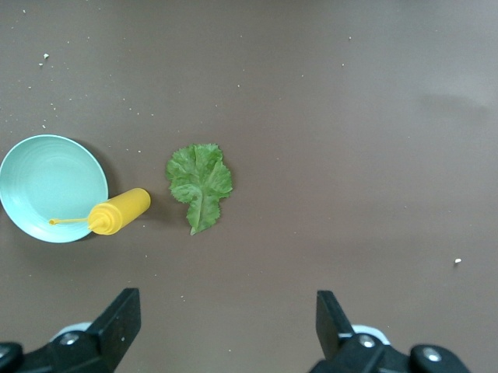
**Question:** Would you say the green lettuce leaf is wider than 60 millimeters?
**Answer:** Yes.

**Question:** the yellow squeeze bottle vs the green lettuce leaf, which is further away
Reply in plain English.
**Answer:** Of the yellow squeeze bottle and the green lettuce leaf, the one with the larger depth is the green lettuce leaf.

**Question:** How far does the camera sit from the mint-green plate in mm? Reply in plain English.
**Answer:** The distance between the camera and the mint-green plate comes out to 557 millimeters.

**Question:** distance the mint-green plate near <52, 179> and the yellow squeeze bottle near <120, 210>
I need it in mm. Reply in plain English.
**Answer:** The distance separating the mint-green plate near <52, 179> and the yellow squeeze bottle near <120, 210> is roughly 222 millimeters.

